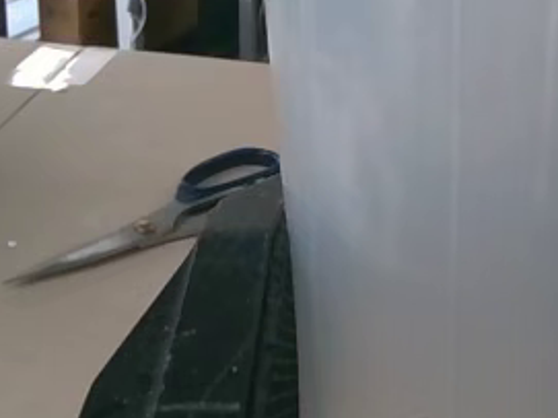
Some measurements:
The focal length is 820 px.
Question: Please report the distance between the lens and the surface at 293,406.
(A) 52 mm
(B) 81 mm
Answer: (B)

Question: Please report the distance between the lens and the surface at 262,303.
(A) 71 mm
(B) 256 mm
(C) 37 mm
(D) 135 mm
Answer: (A)

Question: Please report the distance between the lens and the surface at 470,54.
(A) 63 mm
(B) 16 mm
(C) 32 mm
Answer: (A)

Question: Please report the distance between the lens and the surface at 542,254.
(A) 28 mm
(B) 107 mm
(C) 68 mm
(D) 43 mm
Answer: (C)

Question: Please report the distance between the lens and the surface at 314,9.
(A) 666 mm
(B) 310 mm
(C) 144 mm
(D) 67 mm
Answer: (D)

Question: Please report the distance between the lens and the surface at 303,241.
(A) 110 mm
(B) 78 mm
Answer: (B)

